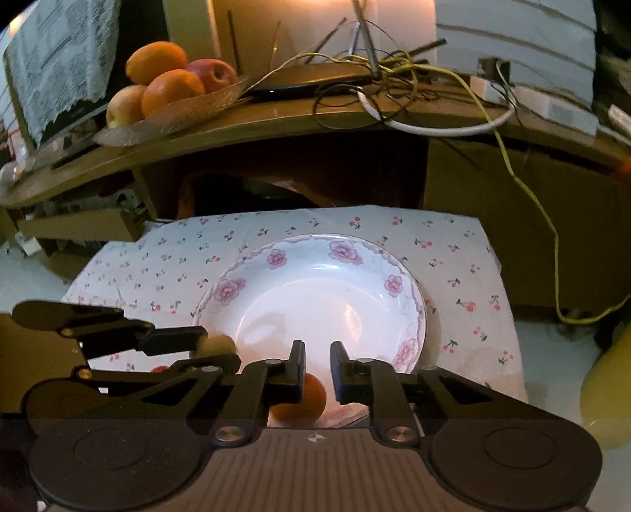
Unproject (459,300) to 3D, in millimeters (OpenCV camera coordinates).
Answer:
(123, 20, 233)

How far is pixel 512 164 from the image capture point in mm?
246

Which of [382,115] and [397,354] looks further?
[382,115]

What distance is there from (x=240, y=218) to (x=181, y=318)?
0.16 m

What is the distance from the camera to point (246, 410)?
0.07 metres

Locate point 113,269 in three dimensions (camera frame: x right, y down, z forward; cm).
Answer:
(-29.6, -1.2, 34.9)

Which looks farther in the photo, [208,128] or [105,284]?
[105,284]

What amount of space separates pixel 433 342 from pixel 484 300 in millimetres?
66

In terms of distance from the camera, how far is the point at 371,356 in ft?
0.67

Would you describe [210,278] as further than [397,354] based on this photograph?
Yes

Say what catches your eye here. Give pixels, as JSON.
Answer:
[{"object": "glass dish", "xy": [170, 118]}, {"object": "orange fruit", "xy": [302, 404]}]

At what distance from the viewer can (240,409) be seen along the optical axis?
6.6cm

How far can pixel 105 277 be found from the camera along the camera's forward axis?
0.34 meters

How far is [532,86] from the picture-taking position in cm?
28.5

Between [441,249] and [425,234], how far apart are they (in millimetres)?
27

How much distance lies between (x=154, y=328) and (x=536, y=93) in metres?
0.55

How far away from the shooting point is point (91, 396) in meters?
0.09

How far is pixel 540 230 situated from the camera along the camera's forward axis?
0.917ft
